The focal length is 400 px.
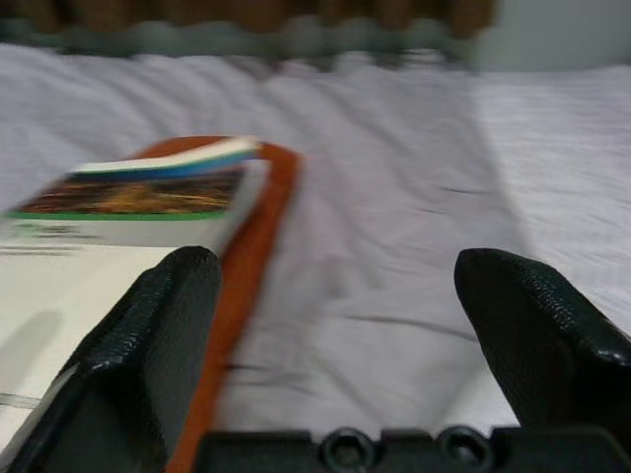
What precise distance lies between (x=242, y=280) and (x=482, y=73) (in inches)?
33.07

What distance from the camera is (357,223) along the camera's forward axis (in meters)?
0.489

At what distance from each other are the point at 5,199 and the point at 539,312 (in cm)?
66.5

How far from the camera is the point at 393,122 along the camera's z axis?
0.693m

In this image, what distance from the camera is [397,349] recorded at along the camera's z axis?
12.05 inches

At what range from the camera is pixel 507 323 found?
8.1 centimetres

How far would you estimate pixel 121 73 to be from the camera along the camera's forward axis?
0.876 metres

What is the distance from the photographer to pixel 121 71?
0.884 m

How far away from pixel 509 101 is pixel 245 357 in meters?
0.758

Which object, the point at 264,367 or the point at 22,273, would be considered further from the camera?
the point at 264,367

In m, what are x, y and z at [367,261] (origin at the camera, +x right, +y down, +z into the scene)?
(0.054, 0.030, 0.429)

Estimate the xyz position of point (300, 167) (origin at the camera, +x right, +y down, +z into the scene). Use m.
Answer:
(-0.022, -0.091, 0.543)

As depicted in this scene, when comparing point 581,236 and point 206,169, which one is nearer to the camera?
point 206,169

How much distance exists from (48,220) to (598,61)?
1.089 metres

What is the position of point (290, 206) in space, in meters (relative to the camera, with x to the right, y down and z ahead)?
(-0.034, -0.035, 0.515)

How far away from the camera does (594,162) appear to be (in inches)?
24.08

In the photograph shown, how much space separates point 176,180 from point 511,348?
305 millimetres

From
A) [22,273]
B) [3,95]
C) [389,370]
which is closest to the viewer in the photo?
[22,273]

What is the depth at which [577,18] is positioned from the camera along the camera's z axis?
85.1cm

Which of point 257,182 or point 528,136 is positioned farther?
point 528,136

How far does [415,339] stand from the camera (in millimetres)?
313

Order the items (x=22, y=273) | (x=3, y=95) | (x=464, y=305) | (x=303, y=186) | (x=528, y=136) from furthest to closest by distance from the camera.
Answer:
(x=3, y=95) > (x=528, y=136) > (x=303, y=186) > (x=22, y=273) > (x=464, y=305)

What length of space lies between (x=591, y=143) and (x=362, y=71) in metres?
0.462
